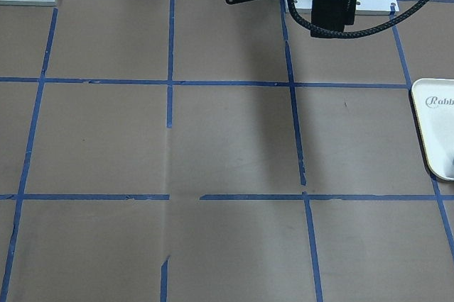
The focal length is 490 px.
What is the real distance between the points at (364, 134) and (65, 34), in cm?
63.1
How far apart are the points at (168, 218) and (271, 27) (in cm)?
46.9
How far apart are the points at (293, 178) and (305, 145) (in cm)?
7.1
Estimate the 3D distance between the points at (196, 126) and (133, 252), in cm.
25.7
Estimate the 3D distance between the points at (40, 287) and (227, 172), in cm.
35.4
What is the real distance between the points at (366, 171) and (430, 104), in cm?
20.8
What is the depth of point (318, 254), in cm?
81.2
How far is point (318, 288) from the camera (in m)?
0.787
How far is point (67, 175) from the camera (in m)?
0.861
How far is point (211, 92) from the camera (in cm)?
95.9
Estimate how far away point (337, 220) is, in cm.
84.2
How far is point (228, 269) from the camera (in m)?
0.798
